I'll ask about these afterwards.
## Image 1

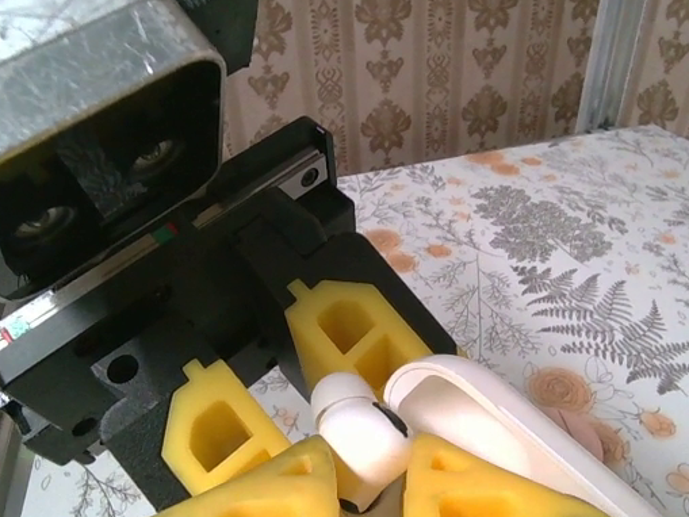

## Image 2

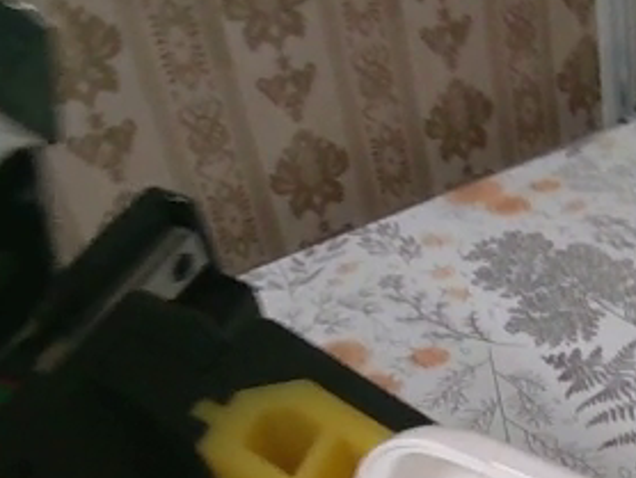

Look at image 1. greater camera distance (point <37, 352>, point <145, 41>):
Point <37, 352>
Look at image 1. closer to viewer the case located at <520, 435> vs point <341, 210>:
The case located at <520, 435>
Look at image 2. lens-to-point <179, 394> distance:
144 millimeters
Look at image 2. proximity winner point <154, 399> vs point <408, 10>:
Point <154, 399>
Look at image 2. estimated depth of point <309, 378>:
147 millimeters
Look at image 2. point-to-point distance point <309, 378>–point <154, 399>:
25 millimeters
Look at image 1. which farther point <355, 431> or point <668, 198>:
Point <668, 198>
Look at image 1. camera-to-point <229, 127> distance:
626 millimeters
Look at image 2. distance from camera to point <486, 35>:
757 millimeters
